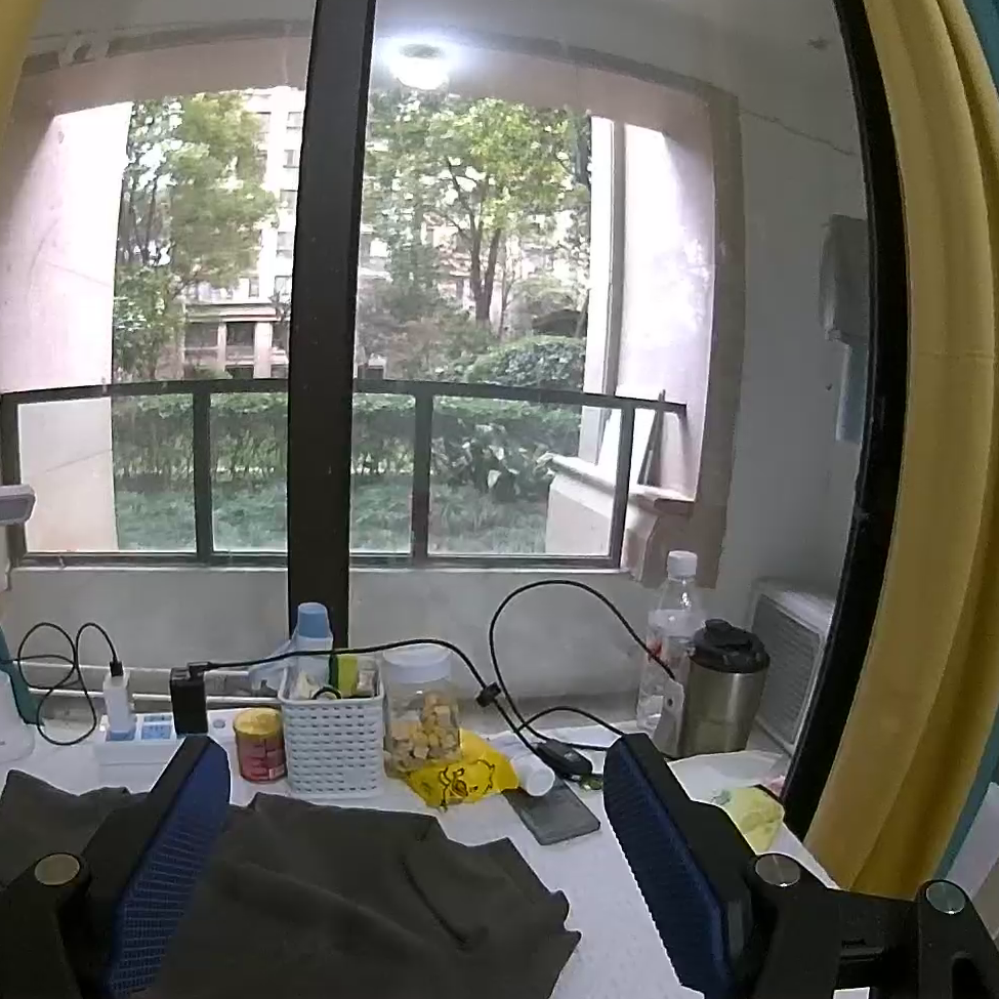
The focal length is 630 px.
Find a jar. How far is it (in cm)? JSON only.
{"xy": [421, 713], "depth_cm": 58.1}
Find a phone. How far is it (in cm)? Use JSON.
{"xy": [557, 810], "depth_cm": 55.7}
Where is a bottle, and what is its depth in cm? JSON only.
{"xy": [670, 641], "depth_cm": 61.7}
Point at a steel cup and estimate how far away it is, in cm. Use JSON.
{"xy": [726, 688], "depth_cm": 52.1}
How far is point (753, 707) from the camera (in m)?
0.53
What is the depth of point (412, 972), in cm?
37.1
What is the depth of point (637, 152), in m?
0.61
